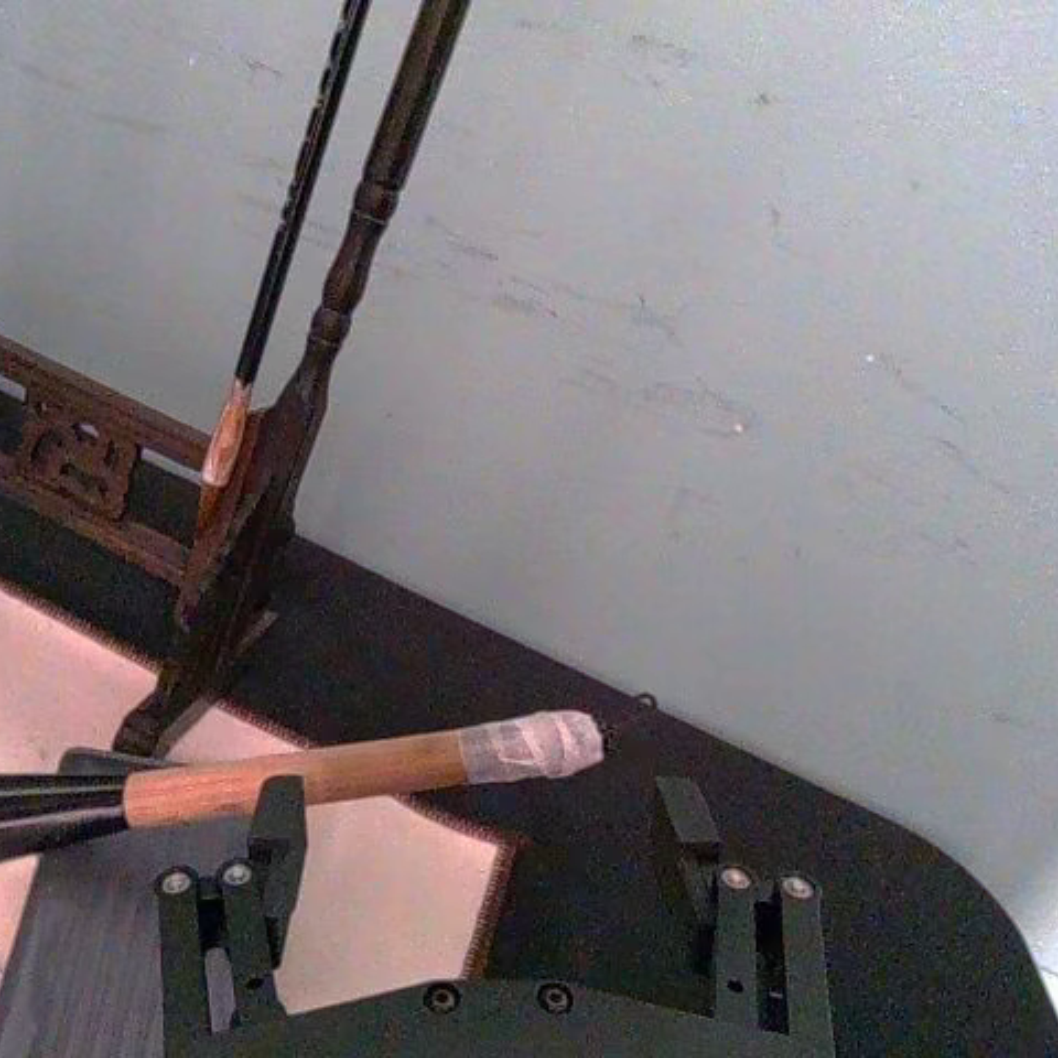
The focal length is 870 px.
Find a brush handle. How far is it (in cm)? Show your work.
Location: (545, 743)
Opposite edges: (124, 796), (599, 739)
Span in the image = √((599 − 124)² + (796 − 739)²) = 478 px
Actual span ≈ 11.3 cm
Distance from the camera = focal length × actual span ÷ span in the image = 870 × 11.3 ÷ 478 = 20.6 cm
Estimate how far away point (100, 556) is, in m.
0.404
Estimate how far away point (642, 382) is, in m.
0.419
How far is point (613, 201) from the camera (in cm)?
39.5
